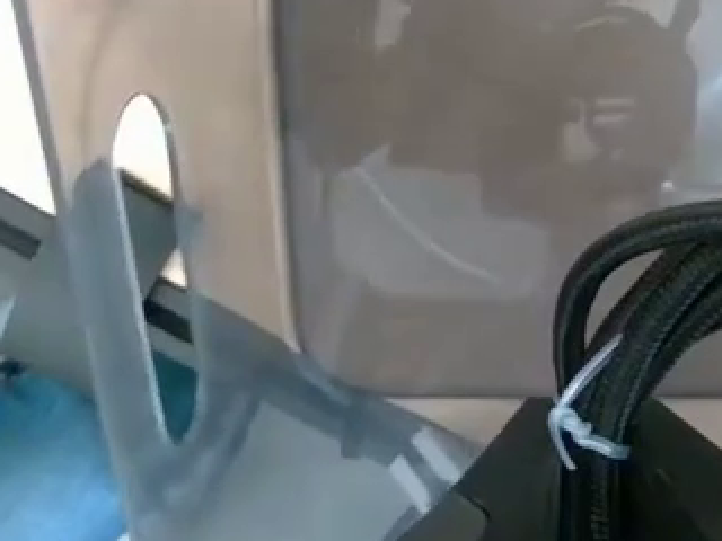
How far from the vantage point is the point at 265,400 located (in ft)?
0.68

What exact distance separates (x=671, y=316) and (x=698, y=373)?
0.13 meters

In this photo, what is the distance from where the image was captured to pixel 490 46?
0.542 feet

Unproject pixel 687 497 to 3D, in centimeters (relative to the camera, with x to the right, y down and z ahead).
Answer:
(3.2, 2.2, 6.6)

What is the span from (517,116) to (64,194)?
109 mm

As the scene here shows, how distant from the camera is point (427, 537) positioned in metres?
0.06

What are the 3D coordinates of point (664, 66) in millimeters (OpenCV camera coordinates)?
(70, -48, 162)

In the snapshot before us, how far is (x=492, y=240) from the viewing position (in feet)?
0.60

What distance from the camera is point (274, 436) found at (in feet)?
0.70

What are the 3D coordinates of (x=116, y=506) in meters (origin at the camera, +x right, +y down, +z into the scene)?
(-0.064, 0.064, 0.209)

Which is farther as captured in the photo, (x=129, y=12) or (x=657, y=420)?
(x=129, y=12)

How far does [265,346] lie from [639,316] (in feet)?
0.44

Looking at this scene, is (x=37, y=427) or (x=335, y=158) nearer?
(x=335, y=158)

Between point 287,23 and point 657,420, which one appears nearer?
point 657,420

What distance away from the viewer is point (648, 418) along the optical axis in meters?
0.09

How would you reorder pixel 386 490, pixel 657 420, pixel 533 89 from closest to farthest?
pixel 657 420 < pixel 533 89 < pixel 386 490

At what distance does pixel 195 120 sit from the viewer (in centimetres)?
17.9

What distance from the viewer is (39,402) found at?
0.677 ft

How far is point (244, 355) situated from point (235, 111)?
6.4cm

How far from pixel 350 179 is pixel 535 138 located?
4.6 centimetres

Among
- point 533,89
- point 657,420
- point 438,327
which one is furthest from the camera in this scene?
point 438,327

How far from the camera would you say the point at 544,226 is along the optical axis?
7.11 inches

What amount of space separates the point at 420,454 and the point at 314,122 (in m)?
0.10
